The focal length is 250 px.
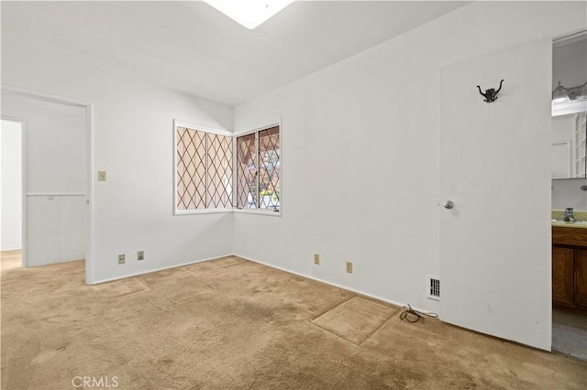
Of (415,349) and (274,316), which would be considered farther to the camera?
(274,316)

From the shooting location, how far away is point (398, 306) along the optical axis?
2.26 m

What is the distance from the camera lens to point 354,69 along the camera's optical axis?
8.52 ft

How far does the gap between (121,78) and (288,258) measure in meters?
2.97

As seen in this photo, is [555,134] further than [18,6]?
Yes

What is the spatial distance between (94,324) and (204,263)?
1.74m

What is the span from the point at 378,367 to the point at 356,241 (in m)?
1.26

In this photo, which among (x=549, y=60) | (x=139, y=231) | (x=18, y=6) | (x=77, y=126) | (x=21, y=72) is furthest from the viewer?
(x=77, y=126)

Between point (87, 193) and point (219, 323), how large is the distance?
85.3 inches

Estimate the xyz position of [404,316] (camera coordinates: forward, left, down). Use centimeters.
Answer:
(206, -91, 100)

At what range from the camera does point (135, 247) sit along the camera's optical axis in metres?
3.13

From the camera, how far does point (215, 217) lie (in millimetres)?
3959

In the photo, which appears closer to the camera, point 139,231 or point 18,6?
point 18,6

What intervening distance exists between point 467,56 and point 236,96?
2.86m

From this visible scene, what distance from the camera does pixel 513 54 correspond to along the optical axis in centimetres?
171

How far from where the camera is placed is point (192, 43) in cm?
240

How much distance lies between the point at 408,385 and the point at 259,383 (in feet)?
2.60

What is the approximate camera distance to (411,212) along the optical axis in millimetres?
2215

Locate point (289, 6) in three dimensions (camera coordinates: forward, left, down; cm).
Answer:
(192, 3, -144)

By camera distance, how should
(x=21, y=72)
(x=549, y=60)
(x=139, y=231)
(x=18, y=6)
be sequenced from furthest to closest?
(x=139, y=231), (x=21, y=72), (x=18, y=6), (x=549, y=60)

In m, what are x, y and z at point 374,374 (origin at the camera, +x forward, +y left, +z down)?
(1.41, -0.45, 1.01)

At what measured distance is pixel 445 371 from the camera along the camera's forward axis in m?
1.43

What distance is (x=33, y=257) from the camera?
3.53 m
